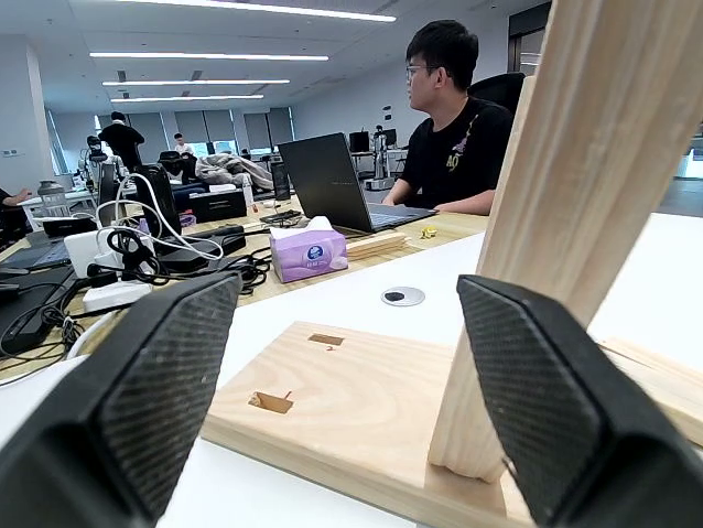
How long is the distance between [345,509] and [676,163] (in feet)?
0.712

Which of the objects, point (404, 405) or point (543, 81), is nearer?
point (543, 81)

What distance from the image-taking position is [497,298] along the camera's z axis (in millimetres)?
75

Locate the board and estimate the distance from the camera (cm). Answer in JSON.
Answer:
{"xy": [361, 408], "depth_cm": 22.5}

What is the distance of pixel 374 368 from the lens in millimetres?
259

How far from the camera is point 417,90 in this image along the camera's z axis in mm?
1090

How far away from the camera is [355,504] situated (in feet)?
0.633

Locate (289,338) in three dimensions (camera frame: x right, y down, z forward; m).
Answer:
(-0.059, 0.071, 0.312)

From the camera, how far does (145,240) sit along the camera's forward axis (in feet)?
1.991

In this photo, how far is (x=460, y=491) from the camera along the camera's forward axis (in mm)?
169

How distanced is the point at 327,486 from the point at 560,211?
20.2 centimetres

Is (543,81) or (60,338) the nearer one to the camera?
(543,81)

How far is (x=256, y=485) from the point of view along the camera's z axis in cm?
21.0

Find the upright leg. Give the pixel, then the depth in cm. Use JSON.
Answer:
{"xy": [474, 429], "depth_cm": 15.9}

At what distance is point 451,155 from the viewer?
3.660 feet

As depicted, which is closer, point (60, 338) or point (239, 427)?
point (239, 427)

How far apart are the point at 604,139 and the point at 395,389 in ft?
0.641

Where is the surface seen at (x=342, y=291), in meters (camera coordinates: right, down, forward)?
(-0.015, 0.042, 0.508)

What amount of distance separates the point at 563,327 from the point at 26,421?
0.282 ft
